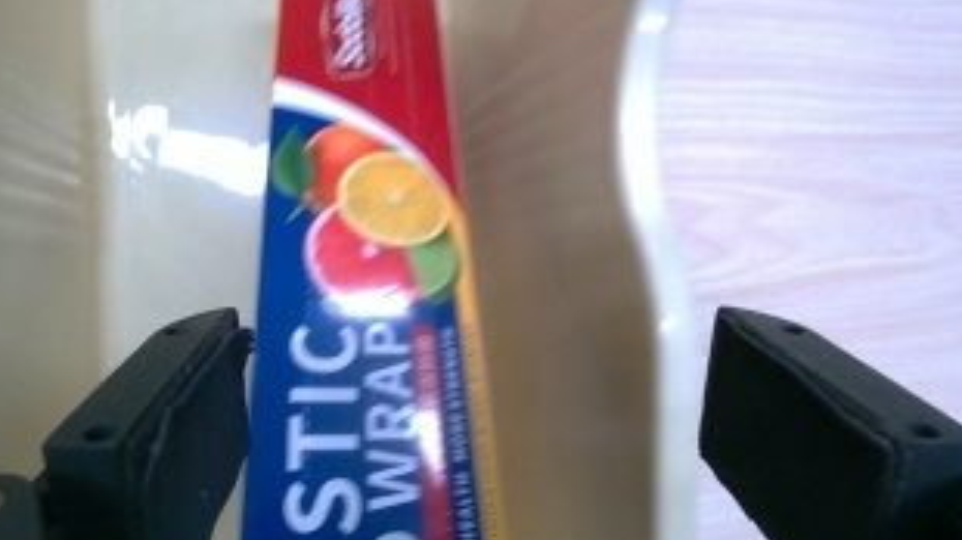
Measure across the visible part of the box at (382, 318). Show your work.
Physical size ≈ 5.0 cm
Edge pixels: (259, 318), (476, 318)
Size in pixels = 476 - 259 = 217 px
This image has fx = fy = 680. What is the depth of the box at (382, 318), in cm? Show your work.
Depth = focal length × physical size / size in pixels = 680 × 5.0 / 217 = 15.7 cm
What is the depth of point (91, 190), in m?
0.246
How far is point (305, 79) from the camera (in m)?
0.190
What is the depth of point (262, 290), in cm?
15.5
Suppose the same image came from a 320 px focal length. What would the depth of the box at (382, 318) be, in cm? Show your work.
Depth = focal length × physical size / size in pixels = 320 × 5.0 / 217 = 7.4 cm
